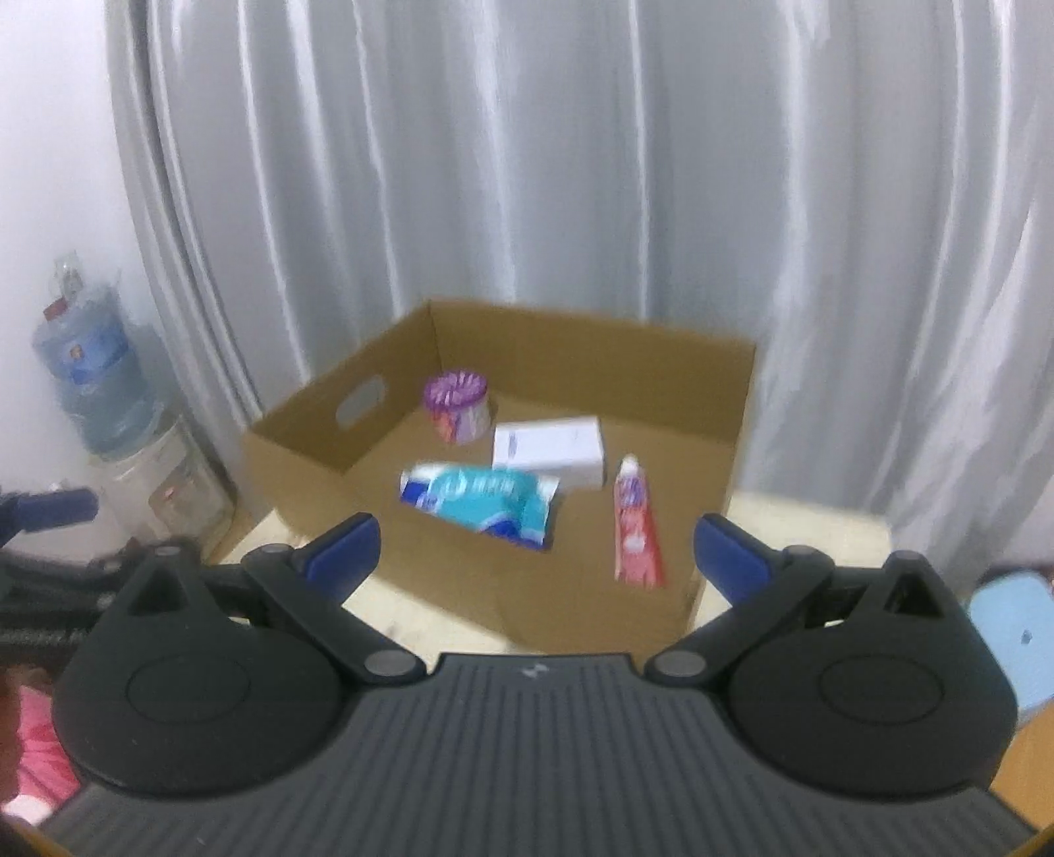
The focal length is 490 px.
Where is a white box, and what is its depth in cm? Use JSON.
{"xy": [565, 450], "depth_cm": 46.6}
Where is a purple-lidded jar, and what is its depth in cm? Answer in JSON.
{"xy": [455, 397], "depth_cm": 53.2}
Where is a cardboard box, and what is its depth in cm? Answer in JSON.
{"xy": [331, 453], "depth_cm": 49.7}
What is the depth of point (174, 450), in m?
1.056
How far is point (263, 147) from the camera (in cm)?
54.5
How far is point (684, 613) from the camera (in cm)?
24.2
